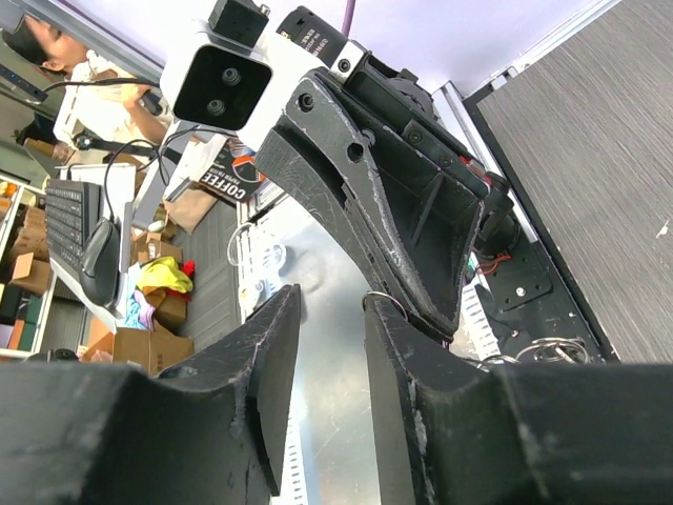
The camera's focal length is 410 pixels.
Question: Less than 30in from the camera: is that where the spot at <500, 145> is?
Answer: yes

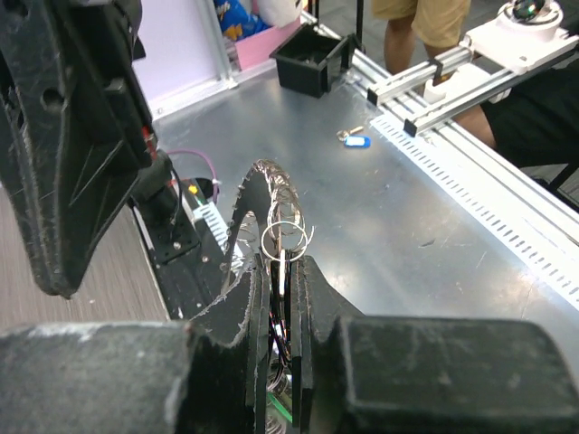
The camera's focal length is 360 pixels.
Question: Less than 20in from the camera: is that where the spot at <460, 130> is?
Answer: no

